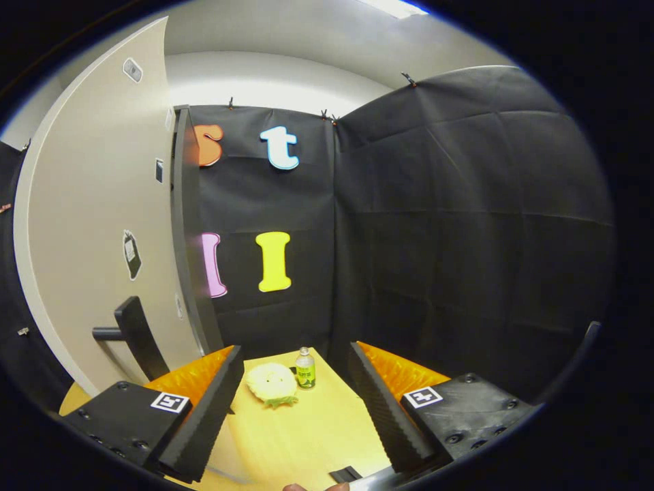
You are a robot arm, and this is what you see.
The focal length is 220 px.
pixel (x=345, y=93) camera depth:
131 centimeters
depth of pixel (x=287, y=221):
117 centimeters
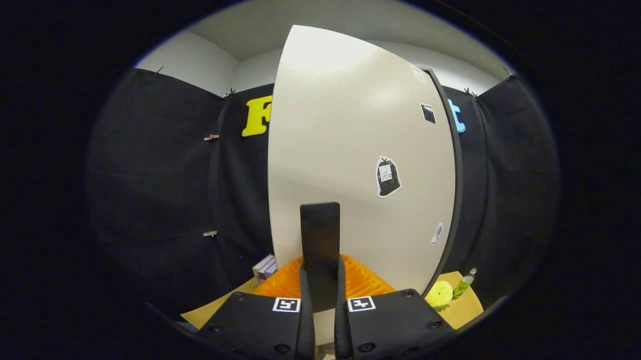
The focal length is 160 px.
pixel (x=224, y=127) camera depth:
82 centimeters
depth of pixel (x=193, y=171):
71 centimeters
